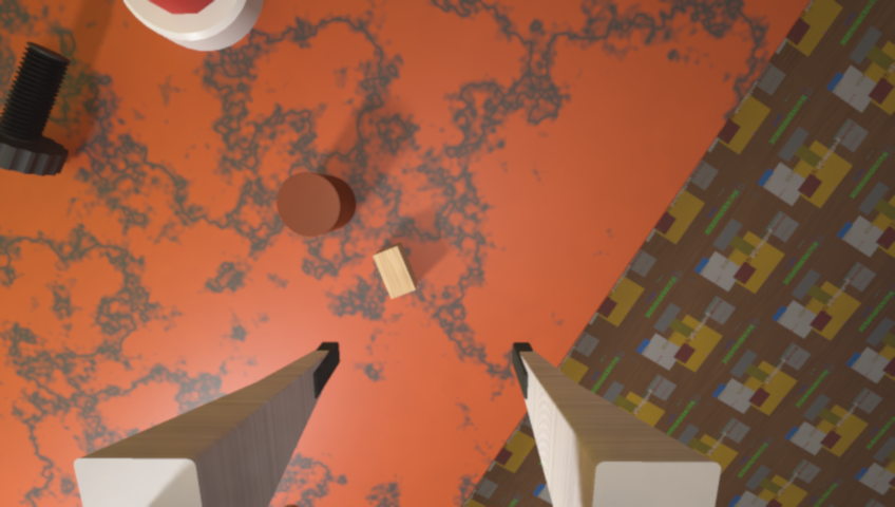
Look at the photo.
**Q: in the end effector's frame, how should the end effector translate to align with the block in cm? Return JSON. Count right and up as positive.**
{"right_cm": -2.9, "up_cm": 0.8}

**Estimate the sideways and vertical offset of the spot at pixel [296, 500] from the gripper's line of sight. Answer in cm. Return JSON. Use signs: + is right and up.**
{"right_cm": -12.5, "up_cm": -20.4}

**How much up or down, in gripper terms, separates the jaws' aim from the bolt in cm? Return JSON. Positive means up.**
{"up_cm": 11.3}

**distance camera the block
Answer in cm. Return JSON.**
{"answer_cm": 25.2}

